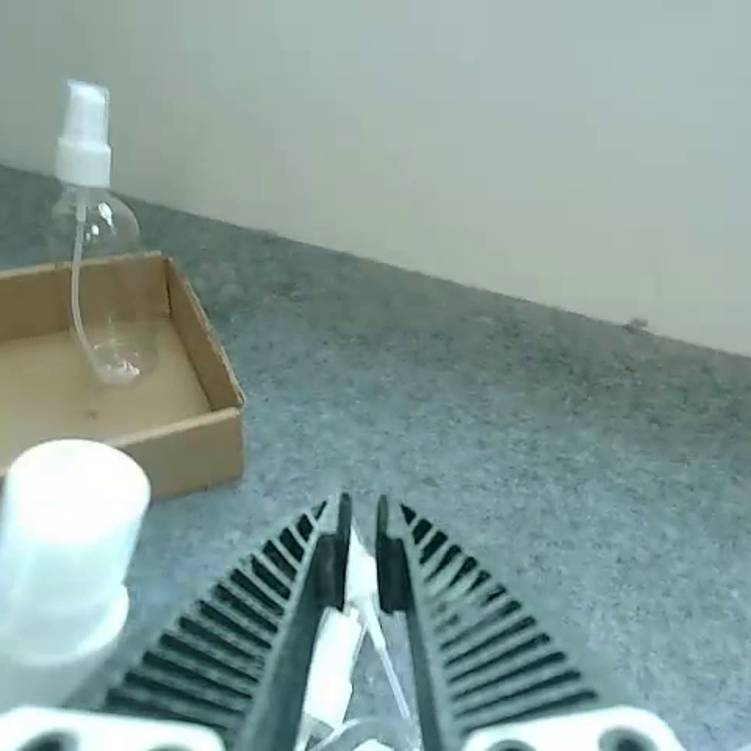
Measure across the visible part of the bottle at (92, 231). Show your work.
Physical span ≈ 13.4 cm
Opposite edges: (65, 118), (129, 383)
Apparent span = √((129 − 65)² + (383 − 118)²) = 273 px
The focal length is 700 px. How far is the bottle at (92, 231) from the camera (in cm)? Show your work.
Depth = focal length × physical span / apparent span = 700 × 13.4 / 273 = 34.4 cm
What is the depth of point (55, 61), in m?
0.50
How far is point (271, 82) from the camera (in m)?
0.46
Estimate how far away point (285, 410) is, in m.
0.38
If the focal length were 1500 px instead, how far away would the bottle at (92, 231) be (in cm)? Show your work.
Depth = focal length × physical span / apparent span = 1500 × 13.4 / 273 = 73.6 cm
